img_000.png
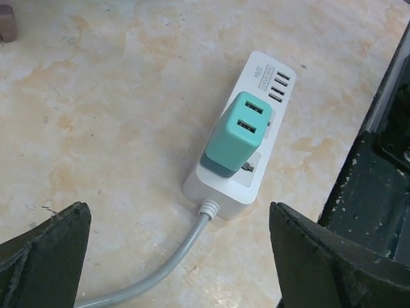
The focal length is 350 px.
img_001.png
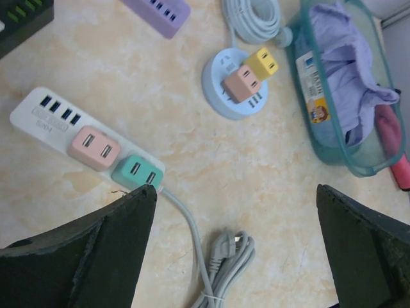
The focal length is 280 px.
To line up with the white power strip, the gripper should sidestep left.
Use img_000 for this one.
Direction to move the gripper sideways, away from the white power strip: left.
